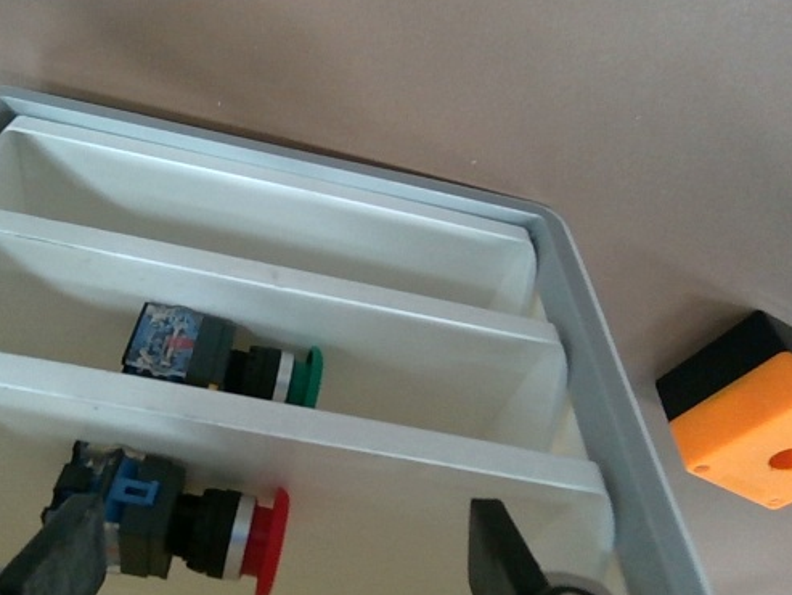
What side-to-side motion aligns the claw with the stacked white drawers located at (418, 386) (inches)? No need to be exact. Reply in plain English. The arm's lateral step to align the jaws with the stacked white drawers located at (418, 386) is 2 in to the right.
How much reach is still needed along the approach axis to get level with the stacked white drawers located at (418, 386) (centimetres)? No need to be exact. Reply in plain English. Along where the gripper points, the separation between its tips and the stacked white drawers located at (418, 386) is 11 cm.
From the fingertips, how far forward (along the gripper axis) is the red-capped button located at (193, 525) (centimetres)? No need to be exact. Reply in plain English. The remaining forward travel before the fingers are even with the red-capped button located at (193, 525) is 4 cm.
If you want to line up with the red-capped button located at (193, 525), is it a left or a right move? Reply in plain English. Relative to the end effector, the red-capped button located at (193, 525) falls on the left.
